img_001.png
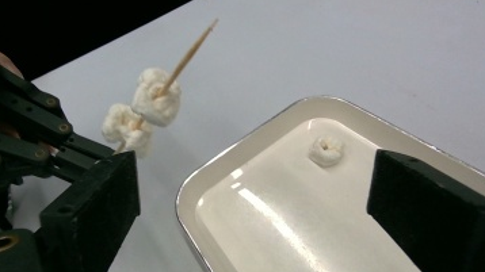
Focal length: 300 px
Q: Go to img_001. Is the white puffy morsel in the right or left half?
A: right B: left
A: A
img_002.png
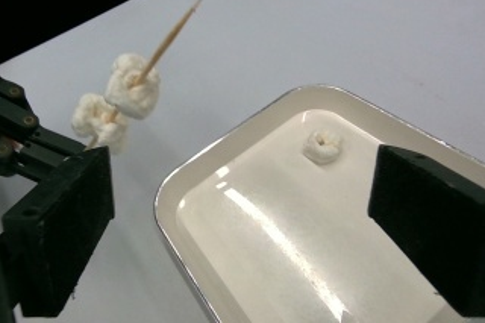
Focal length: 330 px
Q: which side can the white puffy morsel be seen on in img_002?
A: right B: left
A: A
